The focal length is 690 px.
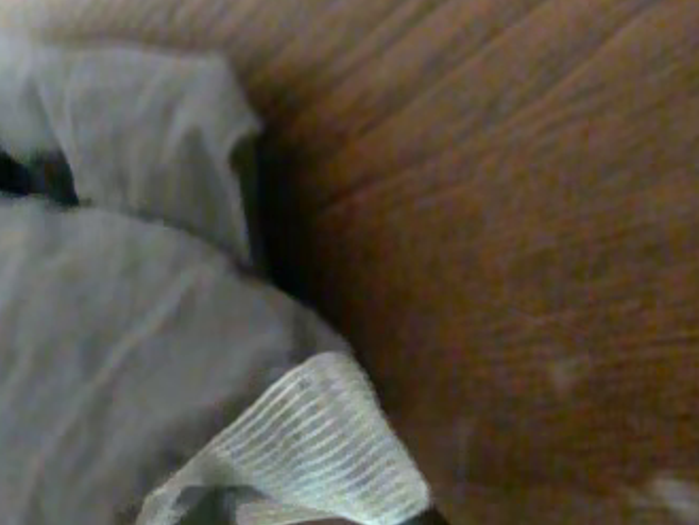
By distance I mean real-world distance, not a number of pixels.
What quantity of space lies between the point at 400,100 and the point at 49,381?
79 mm

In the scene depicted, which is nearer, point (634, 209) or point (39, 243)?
point (634, 209)

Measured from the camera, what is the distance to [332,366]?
9.0cm

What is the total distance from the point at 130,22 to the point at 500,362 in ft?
0.341

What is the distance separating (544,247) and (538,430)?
0.024 metres

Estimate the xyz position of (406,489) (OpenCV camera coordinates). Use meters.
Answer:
(0.007, 0.029, 0.088)

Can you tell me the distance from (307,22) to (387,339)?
0.156ft

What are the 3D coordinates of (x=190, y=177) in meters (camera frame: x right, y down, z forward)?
(-0.027, -0.014, 0.114)

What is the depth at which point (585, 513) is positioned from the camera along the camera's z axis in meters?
0.084

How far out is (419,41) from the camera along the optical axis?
85 millimetres

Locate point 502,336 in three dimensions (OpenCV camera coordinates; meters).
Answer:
(0.019, 0.009, 0.087)

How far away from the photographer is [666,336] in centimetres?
7.1

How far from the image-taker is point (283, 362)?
92mm

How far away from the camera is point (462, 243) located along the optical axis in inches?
3.46

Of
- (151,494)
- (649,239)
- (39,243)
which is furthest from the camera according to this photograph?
(39,243)

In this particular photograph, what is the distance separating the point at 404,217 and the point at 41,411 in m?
0.074

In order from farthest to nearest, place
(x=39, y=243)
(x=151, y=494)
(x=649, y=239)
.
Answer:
(x=39, y=243)
(x=151, y=494)
(x=649, y=239)

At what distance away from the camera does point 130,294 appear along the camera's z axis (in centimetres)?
11.4

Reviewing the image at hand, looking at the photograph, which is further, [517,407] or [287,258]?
[287,258]

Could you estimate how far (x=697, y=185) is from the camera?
6.5 cm

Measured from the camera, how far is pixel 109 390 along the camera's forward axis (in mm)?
111

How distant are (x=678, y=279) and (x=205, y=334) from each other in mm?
65
